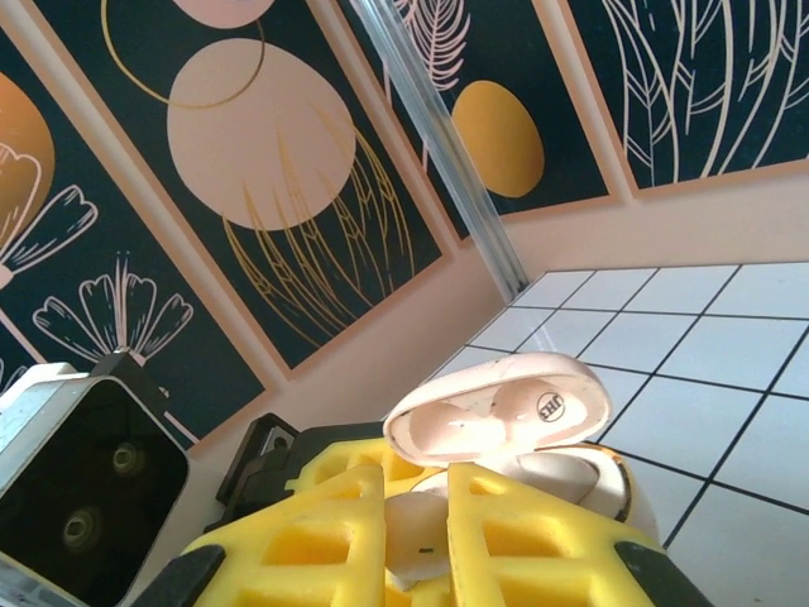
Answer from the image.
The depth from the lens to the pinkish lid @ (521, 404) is 110 mm.
